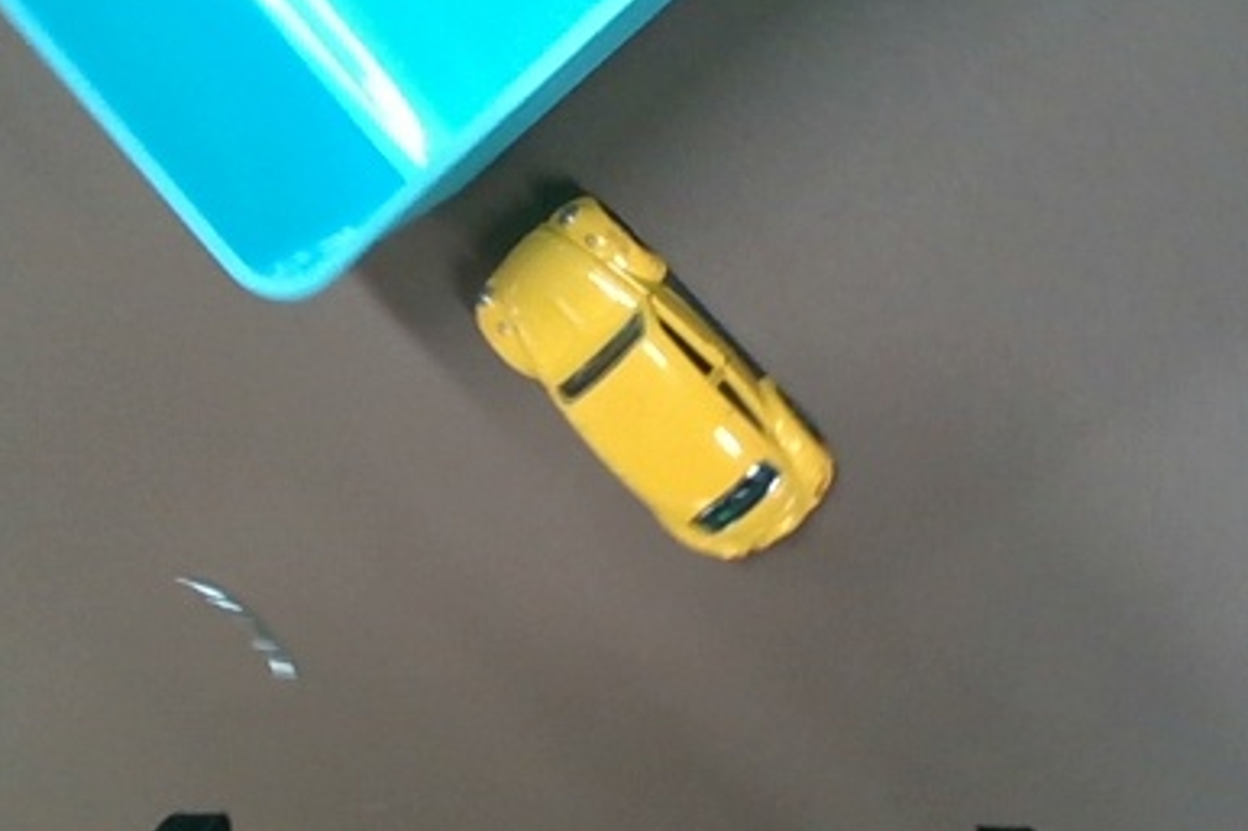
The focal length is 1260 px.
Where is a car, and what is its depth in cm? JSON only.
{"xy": [583, 308], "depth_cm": 31.9}
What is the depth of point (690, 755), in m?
0.378
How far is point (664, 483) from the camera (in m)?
0.320
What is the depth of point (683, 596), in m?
0.366
